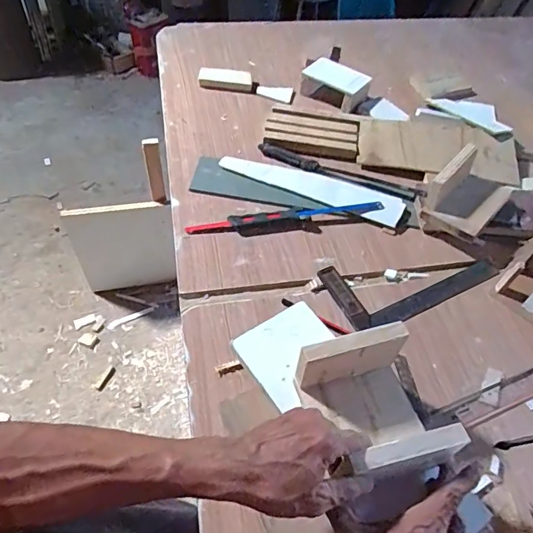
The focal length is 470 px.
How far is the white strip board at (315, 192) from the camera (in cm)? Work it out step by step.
Edge pixels: (224, 157), (400, 218)
True size: about 30.7 cm
Apparent size = sqrt((400 - 224)^2 + (218 - 157)^2) = 186 px
Depth = focal length * true size / apparent size = 470 * 30.7 / 186 = 77.6 cm
